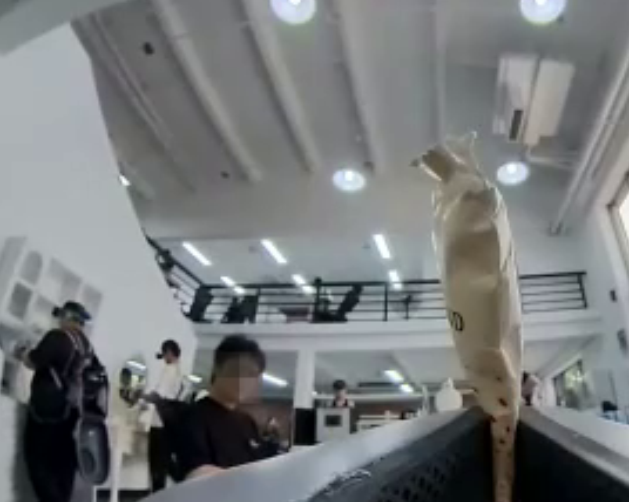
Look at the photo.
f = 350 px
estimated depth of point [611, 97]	3.1m
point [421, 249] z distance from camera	6.4m
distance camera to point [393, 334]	5.9m
